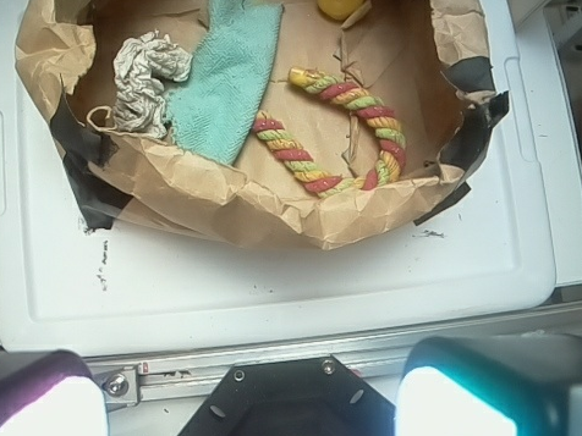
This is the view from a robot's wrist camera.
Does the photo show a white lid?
Yes

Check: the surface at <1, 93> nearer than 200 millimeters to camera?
No

